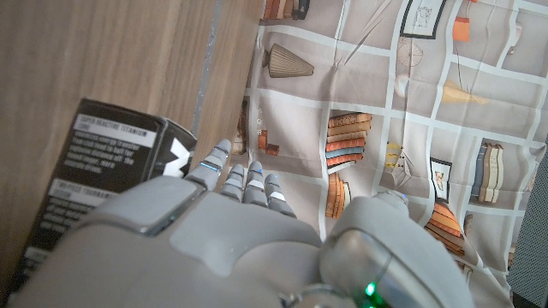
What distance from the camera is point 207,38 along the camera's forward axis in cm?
21.5

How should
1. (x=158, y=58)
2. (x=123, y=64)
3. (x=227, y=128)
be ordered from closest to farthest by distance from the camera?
(x=123, y=64), (x=158, y=58), (x=227, y=128)

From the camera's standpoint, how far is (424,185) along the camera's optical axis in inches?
19.65

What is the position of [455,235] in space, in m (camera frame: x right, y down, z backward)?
(0.482, 0.189, -0.518)

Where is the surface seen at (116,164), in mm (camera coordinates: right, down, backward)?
(-76, 2, -90)

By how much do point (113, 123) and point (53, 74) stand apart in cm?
2.6

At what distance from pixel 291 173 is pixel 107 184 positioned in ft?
1.44

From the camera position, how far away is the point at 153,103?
0.15 meters

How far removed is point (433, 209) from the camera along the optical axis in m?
0.51

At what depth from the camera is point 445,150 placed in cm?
53.6

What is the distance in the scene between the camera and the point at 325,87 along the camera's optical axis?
0.51 m

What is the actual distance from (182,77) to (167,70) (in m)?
0.03

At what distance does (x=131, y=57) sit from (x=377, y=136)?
51.5 cm

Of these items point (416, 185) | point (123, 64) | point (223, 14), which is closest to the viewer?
point (123, 64)

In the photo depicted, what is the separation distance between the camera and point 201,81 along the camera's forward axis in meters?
0.22

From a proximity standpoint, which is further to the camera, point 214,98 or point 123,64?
point 214,98

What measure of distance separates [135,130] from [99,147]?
0.68 inches

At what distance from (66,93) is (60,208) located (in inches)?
1.88

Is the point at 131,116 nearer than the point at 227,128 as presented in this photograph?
Yes

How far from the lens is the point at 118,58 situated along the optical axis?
4.29 inches

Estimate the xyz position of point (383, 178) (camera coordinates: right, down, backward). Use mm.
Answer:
(286, 44, -517)

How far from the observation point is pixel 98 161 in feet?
0.29

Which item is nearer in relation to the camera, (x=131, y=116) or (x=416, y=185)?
(x=131, y=116)
